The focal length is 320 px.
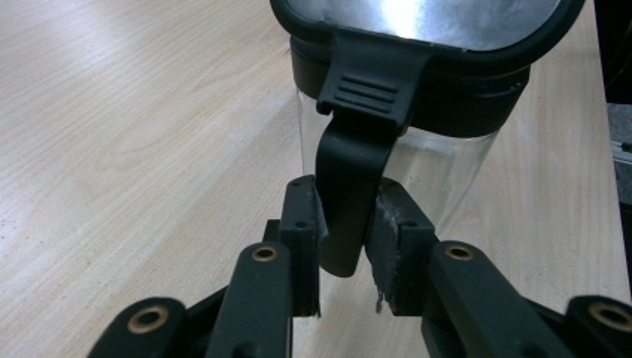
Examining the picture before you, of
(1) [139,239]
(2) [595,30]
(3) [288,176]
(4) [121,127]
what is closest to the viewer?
(1) [139,239]

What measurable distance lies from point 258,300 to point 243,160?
0.460 ft

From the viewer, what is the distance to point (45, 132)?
20.5 centimetres

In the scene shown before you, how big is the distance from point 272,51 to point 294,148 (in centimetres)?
12.0

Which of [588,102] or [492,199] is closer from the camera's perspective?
[492,199]

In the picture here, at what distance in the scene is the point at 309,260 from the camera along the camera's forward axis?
0.229 ft

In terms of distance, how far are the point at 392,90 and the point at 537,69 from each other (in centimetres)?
24.3

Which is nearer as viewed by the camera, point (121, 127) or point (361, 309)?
point (361, 309)

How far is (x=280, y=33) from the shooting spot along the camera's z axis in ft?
0.947

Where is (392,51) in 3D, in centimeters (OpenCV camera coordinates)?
(1.6, -2.8, 7.0)

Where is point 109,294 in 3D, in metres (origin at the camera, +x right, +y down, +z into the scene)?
(-0.088, 0.049, 0.136)

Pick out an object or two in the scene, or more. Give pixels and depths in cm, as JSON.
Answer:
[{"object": "black latch", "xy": [351, 185], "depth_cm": 8.1}]

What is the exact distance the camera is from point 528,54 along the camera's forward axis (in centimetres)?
6.2

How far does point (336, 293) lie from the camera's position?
5.37 inches

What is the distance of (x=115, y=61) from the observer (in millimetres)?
260

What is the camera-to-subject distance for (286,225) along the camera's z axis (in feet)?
0.231

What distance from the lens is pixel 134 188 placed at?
6.83 inches

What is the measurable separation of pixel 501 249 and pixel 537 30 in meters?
0.115
